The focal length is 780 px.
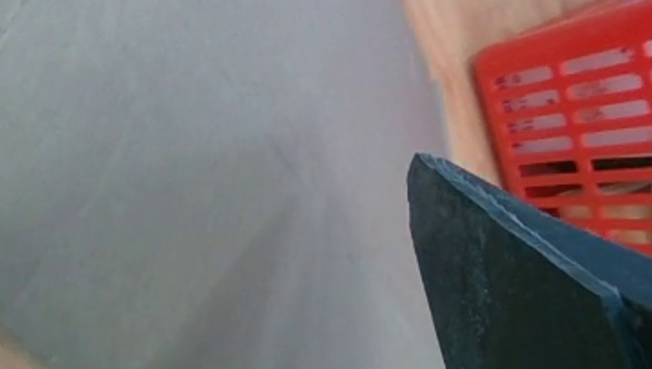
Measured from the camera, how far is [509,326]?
0.377 feet

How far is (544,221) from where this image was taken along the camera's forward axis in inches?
4.47

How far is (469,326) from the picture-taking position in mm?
131

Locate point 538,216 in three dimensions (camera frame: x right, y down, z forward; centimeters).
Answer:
(2.9, 0.4, 11.6)

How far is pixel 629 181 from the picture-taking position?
1.541 feet

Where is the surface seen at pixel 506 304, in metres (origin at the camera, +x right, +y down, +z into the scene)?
(0.024, 0.016, 0.116)

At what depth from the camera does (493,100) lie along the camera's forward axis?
1.686 feet

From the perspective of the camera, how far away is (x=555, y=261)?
100 mm

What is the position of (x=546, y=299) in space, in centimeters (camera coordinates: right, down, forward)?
(2.6, 1.4, 10.3)

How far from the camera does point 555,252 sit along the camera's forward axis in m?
0.102

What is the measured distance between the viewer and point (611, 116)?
0.465 metres

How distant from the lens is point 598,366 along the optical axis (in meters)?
0.092
